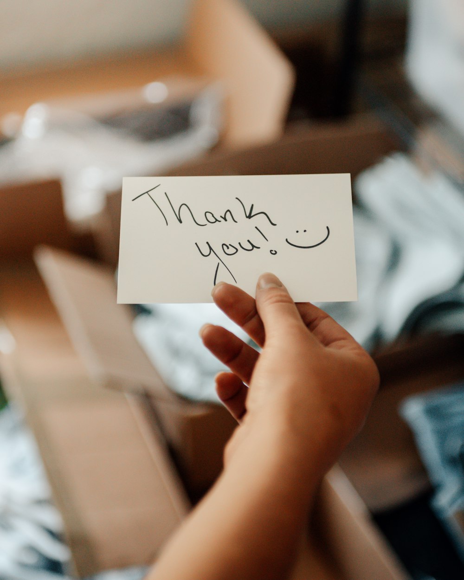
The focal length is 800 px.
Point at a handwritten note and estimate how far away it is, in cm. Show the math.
Location: (236, 236)
Edge pixels: (121, 239), (352, 232)
Apparent size = sqrt((352 - 121)^2 + (239 - 232)^2) = 231 px
Physical size ≈ 9.4 cm
Depth = focal length * physical size / apparent size = 800 * 9.4 / 231 = 32.6 cm
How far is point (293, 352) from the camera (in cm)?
31.3
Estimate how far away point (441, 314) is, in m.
0.49
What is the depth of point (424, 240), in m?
0.47
